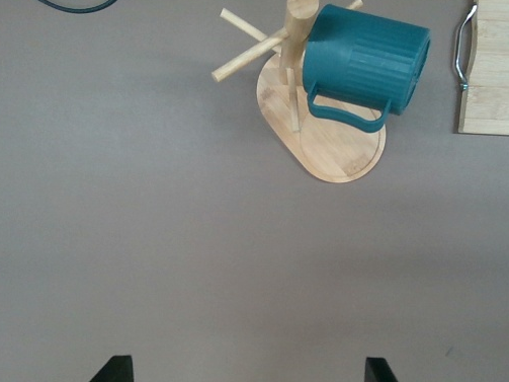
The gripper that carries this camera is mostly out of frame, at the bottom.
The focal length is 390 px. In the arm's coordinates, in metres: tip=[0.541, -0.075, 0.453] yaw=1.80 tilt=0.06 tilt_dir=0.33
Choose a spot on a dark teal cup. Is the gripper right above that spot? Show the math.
Dark teal cup: at (363, 58)
Spot straight below the gripper: (265, 228)
Error right in the picture ~ 0.090 m
Error up in the picture ~ 0.179 m
Picture right, in the arm's axes = (cos(yaw), sin(yaw)) = (cos(1.80), sin(1.80)) = (-0.227, 0.974)
Picture up, in the arm's axes = (-sin(yaw), cos(yaw)) = (-0.974, -0.227)
Move = error right * picture right + error up * picture up = 0.090 * (-0.227, 0.974) + 0.179 * (-0.974, -0.227) = (-0.195, 0.047) m
Goal = tip + move = (0.541, -0.075) + (-0.195, 0.047) = (0.346, -0.028) m
Length of the move = sqrt((-0.195)**2 + 0.047**2) = 0.201 m
Lined up (within 0.02 m)? 0.201 >= 0.02, so no
